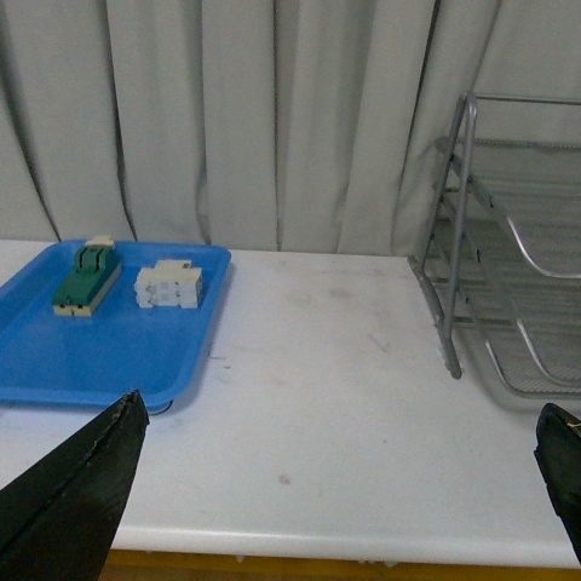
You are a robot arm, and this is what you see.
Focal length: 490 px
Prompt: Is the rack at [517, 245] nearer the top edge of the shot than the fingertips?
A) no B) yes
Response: B)

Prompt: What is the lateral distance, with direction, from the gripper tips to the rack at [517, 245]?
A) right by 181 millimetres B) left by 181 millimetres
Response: A)

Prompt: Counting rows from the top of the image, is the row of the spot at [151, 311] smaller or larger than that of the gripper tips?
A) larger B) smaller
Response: B)

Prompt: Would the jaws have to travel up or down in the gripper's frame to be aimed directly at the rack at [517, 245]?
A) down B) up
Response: A)

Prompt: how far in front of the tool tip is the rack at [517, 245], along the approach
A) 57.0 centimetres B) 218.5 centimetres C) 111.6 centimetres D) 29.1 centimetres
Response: D)

